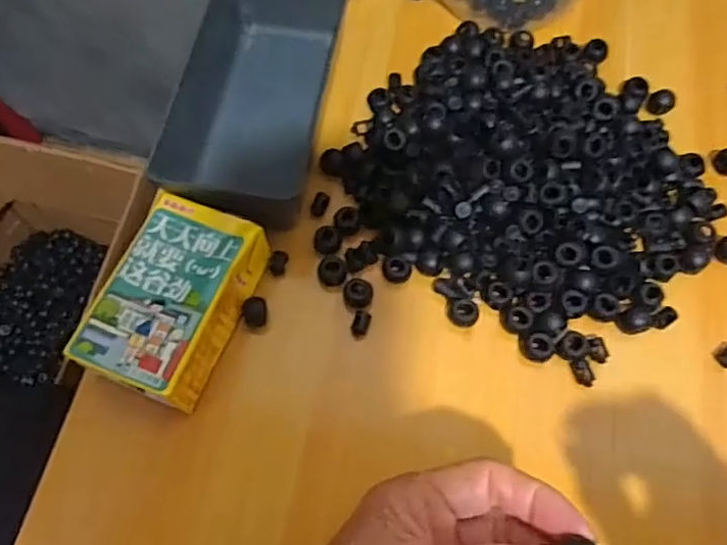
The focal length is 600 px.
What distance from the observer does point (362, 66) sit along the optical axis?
437 millimetres

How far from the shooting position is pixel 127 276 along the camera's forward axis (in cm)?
32.1

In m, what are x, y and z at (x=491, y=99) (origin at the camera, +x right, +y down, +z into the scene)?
(0.084, -0.114, 0.393)

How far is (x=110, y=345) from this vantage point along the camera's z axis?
30.6 cm

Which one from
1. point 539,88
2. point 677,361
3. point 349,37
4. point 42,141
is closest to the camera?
point 677,361

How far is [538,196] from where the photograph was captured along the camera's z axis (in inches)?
14.17

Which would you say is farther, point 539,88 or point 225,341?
point 539,88

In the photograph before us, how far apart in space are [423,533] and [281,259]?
0.19 m

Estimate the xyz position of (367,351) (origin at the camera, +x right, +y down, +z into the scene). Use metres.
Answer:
(0.002, 0.046, 0.350)

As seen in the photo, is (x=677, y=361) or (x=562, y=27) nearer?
(x=677, y=361)

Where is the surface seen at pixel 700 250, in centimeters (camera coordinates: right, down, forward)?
(20.3, -1.3, 36.3)

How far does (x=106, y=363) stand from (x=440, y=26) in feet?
1.10

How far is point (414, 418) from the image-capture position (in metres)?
0.33

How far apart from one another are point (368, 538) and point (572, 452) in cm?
14.7

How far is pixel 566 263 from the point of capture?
349mm

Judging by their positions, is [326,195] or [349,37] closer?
[326,195]

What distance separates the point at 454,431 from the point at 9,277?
2.563ft

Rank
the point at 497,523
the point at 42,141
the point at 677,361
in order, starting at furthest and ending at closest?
the point at 42,141
the point at 677,361
the point at 497,523

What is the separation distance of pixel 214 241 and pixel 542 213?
0.635ft

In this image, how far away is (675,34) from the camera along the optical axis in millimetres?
450

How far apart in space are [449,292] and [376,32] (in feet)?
0.72

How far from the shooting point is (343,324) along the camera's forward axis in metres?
0.35

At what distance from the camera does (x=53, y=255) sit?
2.922ft
